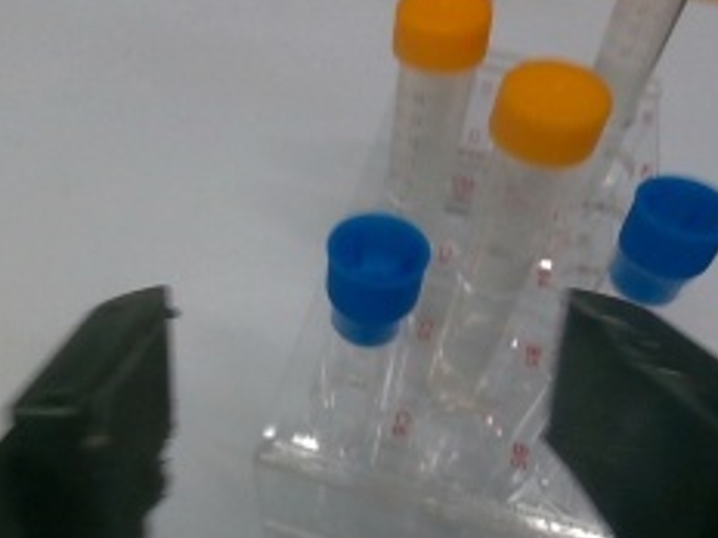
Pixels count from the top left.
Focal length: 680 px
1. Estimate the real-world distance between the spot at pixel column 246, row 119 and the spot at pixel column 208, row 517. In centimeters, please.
19
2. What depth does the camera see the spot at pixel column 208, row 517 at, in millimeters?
191
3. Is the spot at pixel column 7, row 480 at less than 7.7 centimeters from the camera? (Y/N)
Y
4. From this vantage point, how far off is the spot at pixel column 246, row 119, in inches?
12
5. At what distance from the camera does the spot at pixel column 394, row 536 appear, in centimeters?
15
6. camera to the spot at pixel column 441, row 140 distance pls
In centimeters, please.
17
